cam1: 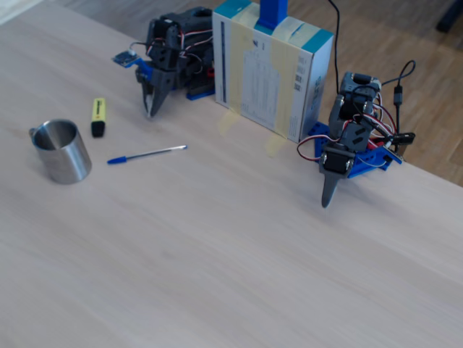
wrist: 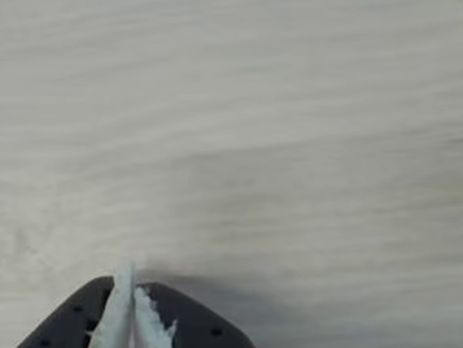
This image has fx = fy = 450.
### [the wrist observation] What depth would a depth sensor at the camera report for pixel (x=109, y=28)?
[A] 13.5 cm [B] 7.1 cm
A

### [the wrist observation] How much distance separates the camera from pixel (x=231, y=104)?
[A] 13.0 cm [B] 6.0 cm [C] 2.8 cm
A

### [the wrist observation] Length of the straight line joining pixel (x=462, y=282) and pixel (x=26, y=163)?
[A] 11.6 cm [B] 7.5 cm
A

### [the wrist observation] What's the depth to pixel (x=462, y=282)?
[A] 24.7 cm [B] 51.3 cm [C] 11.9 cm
C

